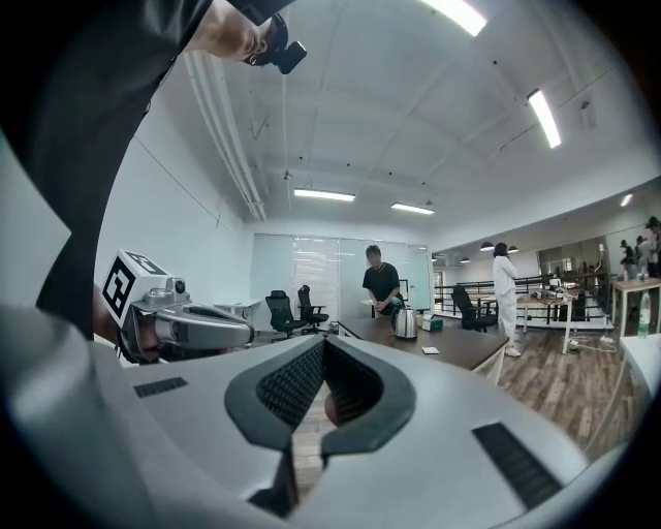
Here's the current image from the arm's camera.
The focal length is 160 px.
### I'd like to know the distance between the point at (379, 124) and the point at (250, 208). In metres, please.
3.10m

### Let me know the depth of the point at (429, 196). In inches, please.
160in

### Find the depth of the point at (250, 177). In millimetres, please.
2156mm

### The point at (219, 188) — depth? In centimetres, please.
229cm

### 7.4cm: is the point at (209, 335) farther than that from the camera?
Yes

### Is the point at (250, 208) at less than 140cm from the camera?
No

